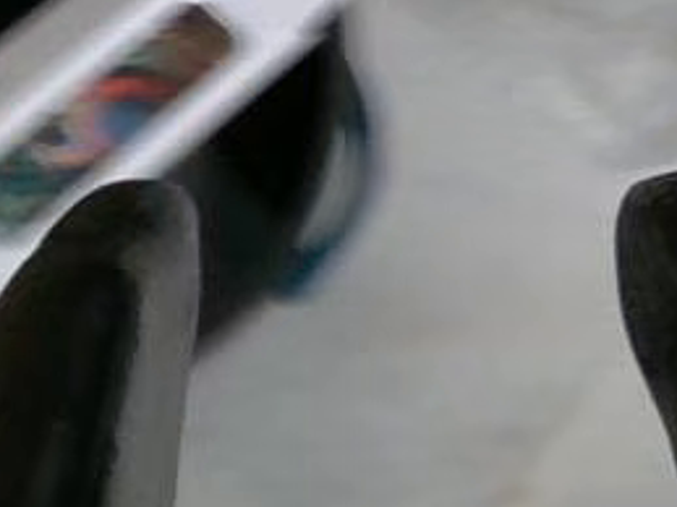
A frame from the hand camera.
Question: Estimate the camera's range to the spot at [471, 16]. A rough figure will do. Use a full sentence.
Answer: The distance between the camera and the spot at [471, 16] comes out to 30 in.

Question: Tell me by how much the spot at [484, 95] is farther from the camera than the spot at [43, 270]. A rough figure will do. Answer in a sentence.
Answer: How much farther the spot at [484, 95] is than the spot at [43, 270] from the camera: 27 in.

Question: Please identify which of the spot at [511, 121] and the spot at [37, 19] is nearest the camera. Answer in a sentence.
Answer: The nearer to the camera, of the spot at [511, 121] and the spot at [37, 19], is the spot at [37, 19].

